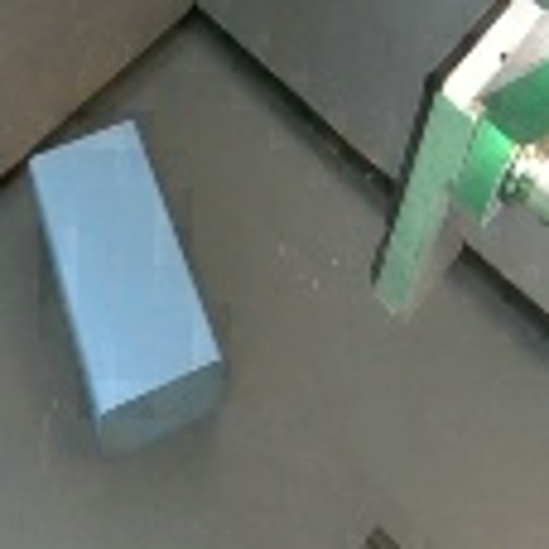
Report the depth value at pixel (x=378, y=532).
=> 25.9 cm
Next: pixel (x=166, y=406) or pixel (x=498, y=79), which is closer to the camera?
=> Pixel (x=498, y=79)
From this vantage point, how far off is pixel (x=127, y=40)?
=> 37.7 cm
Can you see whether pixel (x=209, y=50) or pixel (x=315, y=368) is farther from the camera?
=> Pixel (x=209, y=50)
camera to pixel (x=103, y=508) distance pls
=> 28.8 cm
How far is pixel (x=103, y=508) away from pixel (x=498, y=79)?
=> 22.3 cm
